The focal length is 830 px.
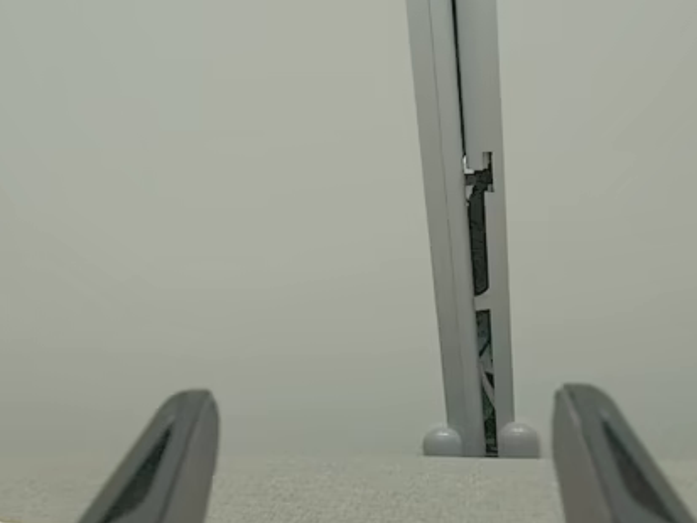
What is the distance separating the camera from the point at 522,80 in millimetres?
693

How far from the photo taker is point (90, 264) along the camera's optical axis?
81.8cm

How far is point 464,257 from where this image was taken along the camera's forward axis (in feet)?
2.442

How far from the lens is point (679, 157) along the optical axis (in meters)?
0.679

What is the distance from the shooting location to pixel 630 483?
0.089 m

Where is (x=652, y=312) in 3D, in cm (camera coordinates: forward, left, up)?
(72.0, -26.5, -4.5)

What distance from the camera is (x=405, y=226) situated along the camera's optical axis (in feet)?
2.433

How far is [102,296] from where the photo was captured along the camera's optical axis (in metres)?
0.826

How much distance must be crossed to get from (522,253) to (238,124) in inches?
10.77

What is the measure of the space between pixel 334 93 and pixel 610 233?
0.262 metres

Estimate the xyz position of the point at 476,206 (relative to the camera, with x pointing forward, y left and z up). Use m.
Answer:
(0.742, -0.113, 0.048)

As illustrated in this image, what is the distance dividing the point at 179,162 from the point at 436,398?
0.321 metres

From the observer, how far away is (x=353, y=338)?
2.563ft

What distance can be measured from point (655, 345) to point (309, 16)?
0.410 metres

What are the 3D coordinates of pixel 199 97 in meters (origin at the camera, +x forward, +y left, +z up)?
(0.748, 0.130, 0.142)

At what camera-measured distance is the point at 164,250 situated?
2.615 feet

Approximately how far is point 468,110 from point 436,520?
39.3 centimetres
